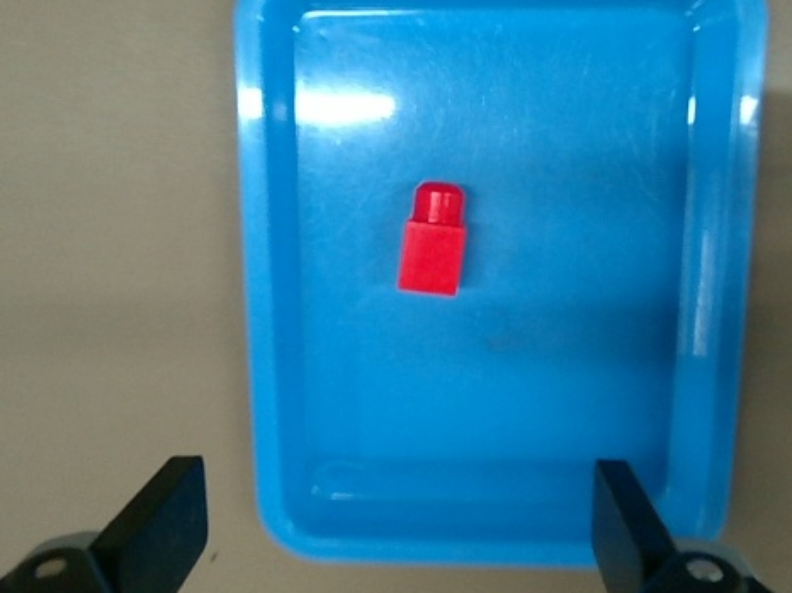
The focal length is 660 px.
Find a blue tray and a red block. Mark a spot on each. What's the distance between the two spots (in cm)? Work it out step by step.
Blue tray: pixel (577, 85), depth ~ 35.1 cm
Red block: pixel (432, 252), depth ~ 33.8 cm
Difference in the image plane ~ 11.7 cm
Depth difference = 35.1 - 33.8 = 1.3 cm
Straight-line distance = sqrt(difference in the image plane**2 + depth difference**2) = sqrt(11.7**2 + 1.3**2) = 11.8 cm
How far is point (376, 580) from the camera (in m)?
0.403
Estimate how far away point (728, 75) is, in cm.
33.3
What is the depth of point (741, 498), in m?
0.391
